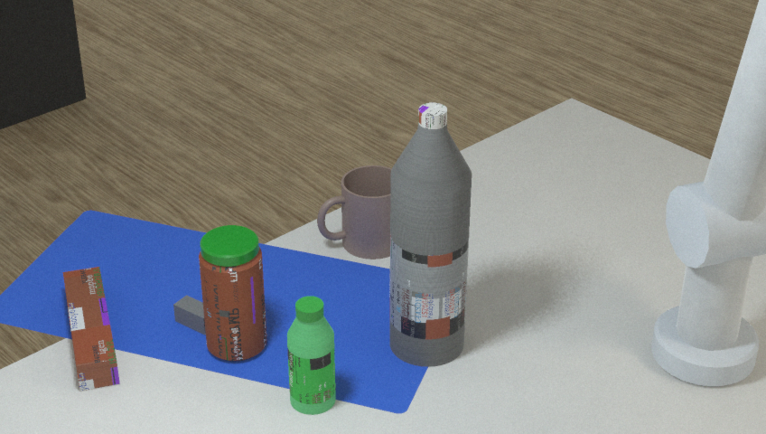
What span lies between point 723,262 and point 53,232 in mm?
2110

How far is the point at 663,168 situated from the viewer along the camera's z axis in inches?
72.89

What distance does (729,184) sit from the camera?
131.6 centimetres

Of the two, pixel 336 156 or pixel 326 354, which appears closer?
pixel 326 354

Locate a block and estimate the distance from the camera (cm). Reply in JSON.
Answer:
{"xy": [190, 314], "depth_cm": 151.6}

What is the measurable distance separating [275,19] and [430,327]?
290.7cm

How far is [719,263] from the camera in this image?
137.8 cm

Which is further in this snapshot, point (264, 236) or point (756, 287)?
point (264, 236)

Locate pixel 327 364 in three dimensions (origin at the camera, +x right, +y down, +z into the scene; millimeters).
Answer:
(-60, 159, 1371)

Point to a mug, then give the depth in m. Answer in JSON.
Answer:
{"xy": [362, 212], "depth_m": 1.618}

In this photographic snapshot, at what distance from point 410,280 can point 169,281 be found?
0.361 m

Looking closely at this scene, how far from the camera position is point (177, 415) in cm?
139.8

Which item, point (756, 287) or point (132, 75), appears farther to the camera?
point (132, 75)

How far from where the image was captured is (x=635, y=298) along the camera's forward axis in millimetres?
1582

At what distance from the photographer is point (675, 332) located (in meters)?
1.469

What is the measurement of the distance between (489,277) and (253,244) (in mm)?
350

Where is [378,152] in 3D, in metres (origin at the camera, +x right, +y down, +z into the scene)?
(-0.014, -0.176, 3.468)

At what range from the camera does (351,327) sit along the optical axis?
1531 mm

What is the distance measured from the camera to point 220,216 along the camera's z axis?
3193mm
